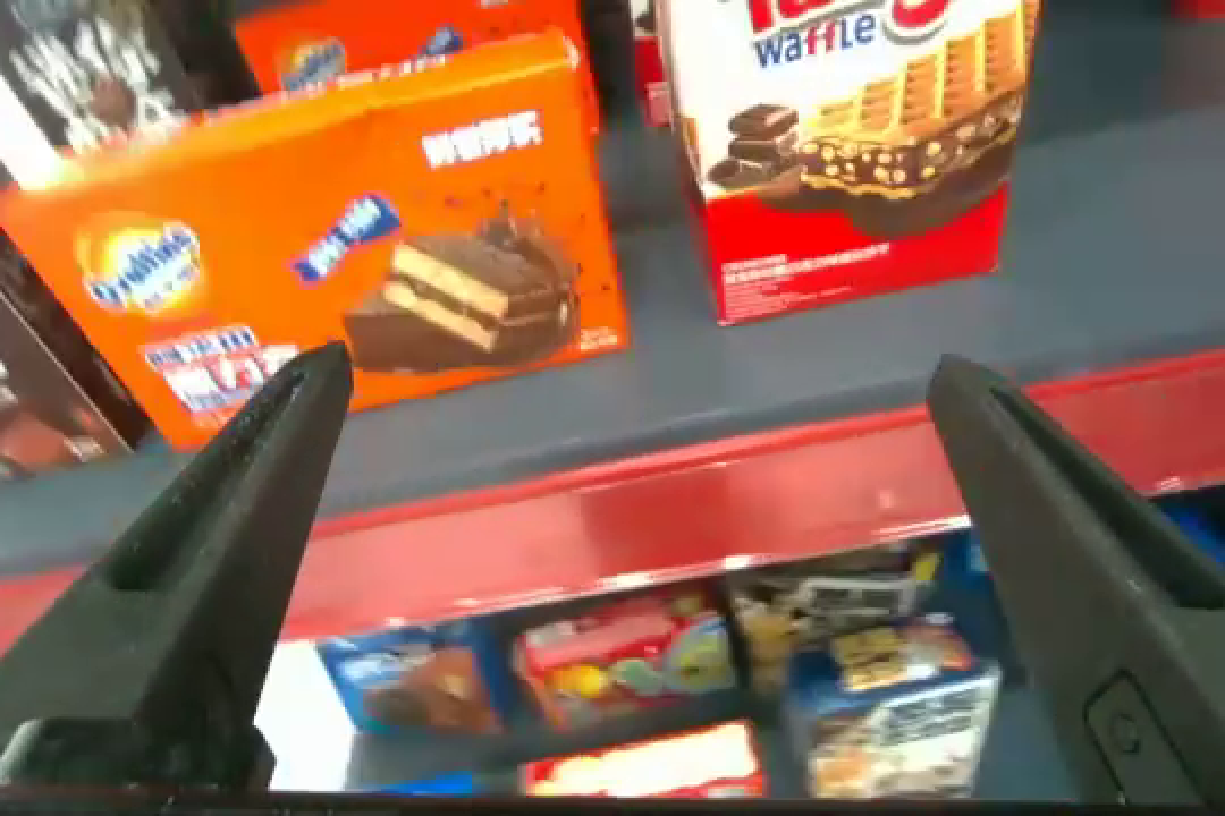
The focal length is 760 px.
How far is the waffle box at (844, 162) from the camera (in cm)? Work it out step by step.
Physical span ≈ 10.1 cm
Edges: (688, 162), (1012, 162)
Span in pixels = 1012 − 688 = 324 px
Depth = focal length × physical span / span in pixels = 760 × 10.1 / 324 = 23.7 cm
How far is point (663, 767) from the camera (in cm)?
46.4
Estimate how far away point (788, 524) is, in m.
0.224
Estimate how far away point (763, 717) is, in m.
0.533
